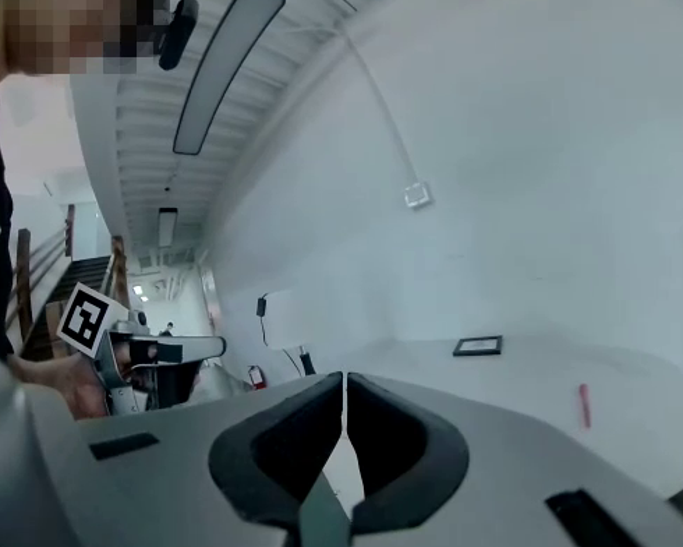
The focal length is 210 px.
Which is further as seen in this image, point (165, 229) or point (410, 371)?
point (165, 229)

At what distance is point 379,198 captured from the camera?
87.6 centimetres

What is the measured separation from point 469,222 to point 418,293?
1.099 feet

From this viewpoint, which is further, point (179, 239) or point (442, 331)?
point (179, 239)

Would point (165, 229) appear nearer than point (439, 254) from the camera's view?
No

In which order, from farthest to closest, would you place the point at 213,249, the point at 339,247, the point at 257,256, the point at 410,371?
the point at 213,249
the point at 257,256
the point at 339,247
the point at 410,371

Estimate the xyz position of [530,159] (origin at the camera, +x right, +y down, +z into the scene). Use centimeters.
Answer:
(59.1, -35.9, 47.3)

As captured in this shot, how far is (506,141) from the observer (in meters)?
0.510

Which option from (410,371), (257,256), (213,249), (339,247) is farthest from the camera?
(213,249)

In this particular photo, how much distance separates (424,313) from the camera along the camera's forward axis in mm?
811

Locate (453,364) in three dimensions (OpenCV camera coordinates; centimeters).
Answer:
(35.0, 28.7, 57.9)

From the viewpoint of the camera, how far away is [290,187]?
50.62 inches

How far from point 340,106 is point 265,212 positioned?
0.931 meters

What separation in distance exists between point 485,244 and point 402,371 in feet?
1.686

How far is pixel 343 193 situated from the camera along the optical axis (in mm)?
1005

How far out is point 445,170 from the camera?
0.671 meters

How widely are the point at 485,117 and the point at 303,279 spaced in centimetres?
122.3

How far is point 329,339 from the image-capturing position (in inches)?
48.67

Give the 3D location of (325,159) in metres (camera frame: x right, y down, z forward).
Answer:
(-0.089, -0.613, 1.053)

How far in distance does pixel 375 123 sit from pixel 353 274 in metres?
0.718

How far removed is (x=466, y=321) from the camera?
0.698 m

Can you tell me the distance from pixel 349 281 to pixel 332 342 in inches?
16.53

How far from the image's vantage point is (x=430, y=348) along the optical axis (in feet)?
2.487
